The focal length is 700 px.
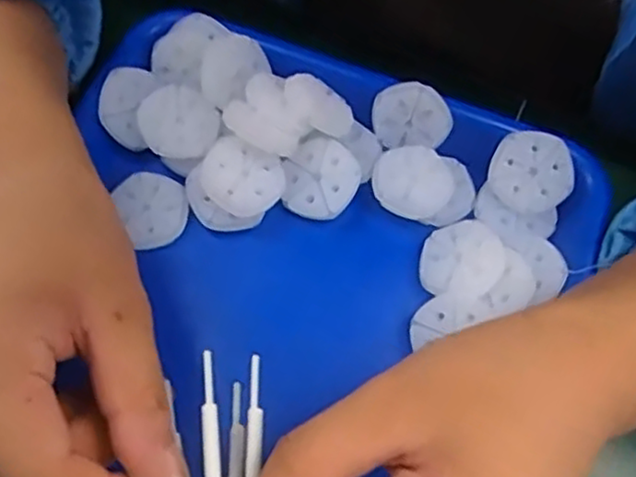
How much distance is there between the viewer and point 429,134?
0.341 m

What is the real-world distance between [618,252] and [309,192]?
0.138 m

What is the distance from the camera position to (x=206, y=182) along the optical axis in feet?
1.049

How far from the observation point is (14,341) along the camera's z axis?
0.649ft

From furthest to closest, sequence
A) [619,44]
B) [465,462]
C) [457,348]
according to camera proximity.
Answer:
[619,44] > [457,348] > [465,462]

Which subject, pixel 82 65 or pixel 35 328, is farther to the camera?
pixel 82 65

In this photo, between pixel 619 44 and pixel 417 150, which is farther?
pixel 417 150

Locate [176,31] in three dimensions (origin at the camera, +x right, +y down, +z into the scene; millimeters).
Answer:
(-70, -103, 346)

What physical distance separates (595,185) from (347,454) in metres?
0.187

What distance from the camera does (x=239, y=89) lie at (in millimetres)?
338

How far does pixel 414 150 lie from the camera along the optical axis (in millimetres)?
339

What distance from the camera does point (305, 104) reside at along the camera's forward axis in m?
0.328

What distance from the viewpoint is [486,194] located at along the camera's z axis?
0.341m

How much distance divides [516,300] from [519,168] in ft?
0.221

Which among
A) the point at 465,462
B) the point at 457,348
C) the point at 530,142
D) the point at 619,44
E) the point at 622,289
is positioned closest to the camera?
the point at 465,462

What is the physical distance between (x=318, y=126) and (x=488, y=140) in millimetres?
84

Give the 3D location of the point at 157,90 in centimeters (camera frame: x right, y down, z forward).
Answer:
(-7.8, -7.2, 33.8)

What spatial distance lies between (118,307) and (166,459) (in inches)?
2.00

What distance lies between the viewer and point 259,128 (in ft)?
1.051

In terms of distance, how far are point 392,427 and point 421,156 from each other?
16.4 centimetres

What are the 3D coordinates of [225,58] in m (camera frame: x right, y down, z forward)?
(-0.045, -0.087, 0.339)

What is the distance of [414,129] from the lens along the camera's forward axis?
340mm

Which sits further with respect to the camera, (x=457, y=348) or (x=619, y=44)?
(x=619, y=44)
